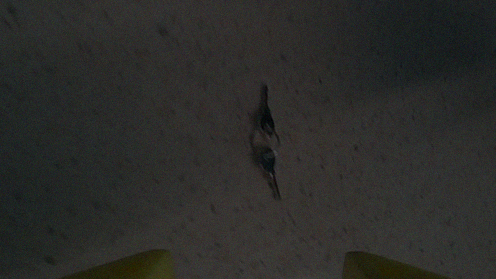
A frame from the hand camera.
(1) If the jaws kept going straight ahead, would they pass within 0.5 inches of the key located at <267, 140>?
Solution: No
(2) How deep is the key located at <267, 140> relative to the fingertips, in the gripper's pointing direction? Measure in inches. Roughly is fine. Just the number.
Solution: 4
